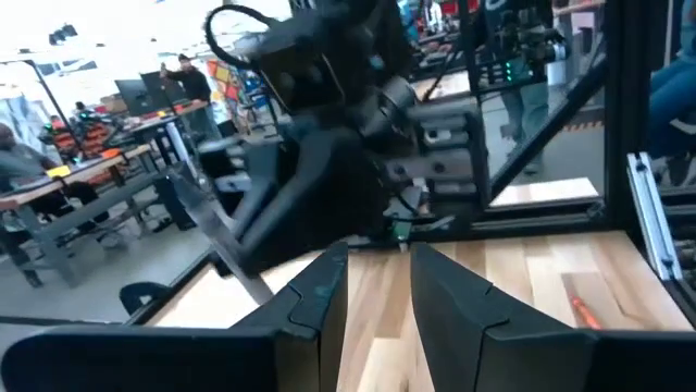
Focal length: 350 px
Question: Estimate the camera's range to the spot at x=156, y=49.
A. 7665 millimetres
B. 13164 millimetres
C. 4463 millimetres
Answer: C. 4463 millimetres

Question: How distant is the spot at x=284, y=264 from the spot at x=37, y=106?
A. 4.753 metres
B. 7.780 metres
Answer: A. 4.753 metres

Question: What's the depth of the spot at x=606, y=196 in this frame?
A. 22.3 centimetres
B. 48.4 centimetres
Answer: B. 48.4 centimetres

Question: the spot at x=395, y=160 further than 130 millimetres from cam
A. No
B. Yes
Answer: B. Yes

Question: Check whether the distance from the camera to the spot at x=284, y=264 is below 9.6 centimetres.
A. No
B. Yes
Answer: A. No

